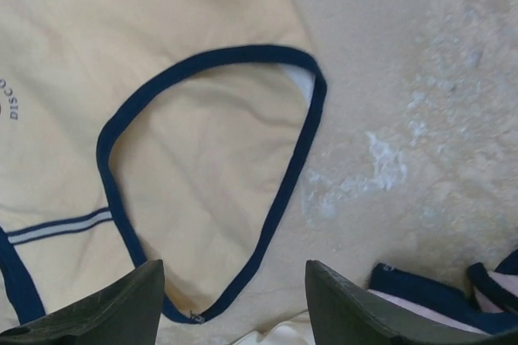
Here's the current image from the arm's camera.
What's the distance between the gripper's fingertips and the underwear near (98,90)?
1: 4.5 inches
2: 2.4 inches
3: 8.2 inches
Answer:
1
